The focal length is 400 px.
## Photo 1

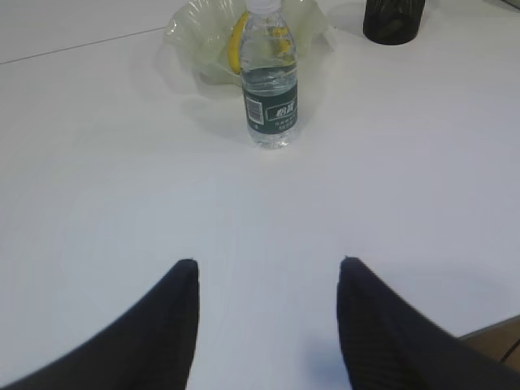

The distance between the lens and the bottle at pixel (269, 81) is 16 in.
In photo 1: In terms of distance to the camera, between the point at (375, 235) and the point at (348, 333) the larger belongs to the point at (375, 235).
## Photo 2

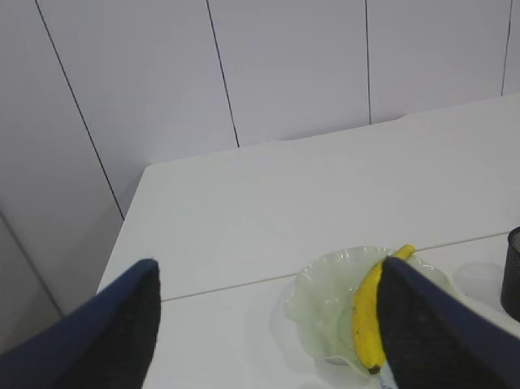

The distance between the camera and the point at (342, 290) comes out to 24 in.
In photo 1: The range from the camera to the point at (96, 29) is 26 in.
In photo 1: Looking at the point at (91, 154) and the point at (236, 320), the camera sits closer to the point at (236, 320).
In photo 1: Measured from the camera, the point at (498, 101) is 19 in away.
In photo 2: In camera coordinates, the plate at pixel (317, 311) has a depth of 22 in.
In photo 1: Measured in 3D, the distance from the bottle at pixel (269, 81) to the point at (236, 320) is 9 in.
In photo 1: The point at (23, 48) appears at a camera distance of 26 in.
